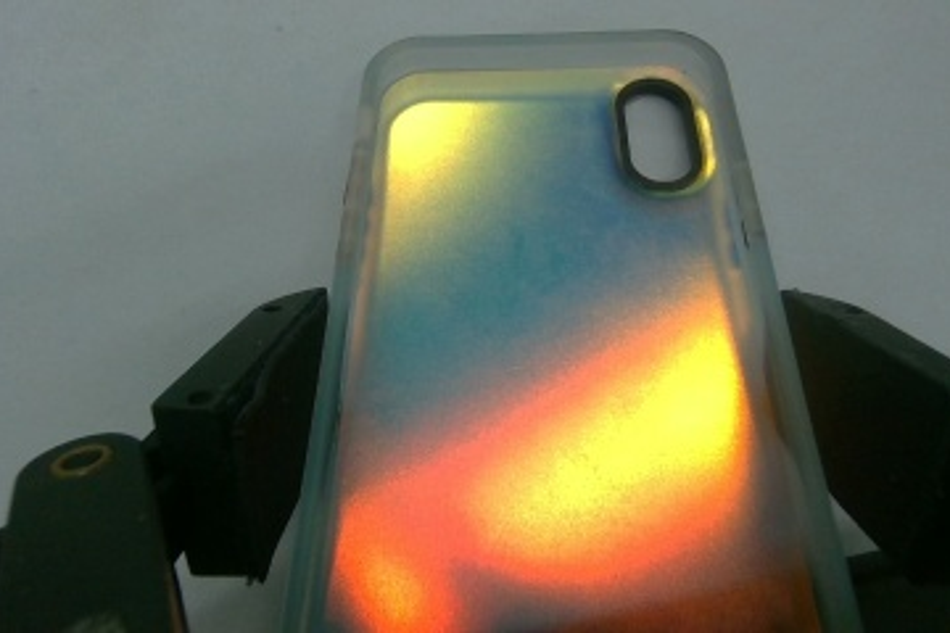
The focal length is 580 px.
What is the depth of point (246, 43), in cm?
13.8
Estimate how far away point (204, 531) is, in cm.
6.8
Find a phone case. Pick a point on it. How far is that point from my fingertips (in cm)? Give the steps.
Where the fingertips would meet: pixel (542, 326), depth ≈ 11.2 cm
Phone case: pixel (563, 473), depth ≈ 8.1 cm
Ahead = object depth - fingertip depth = 8.1 - 11.2 = -3.1 cm
Right of the fingertips ≈ 0.0 cm
Down from the fingertips ≈ 2.0 cm
Straight-line distance = √(ahead² + right² + down²) = √((-3.1)² + 0.0² + 2.0²) = 3.7 cm
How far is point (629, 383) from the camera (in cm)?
8.5
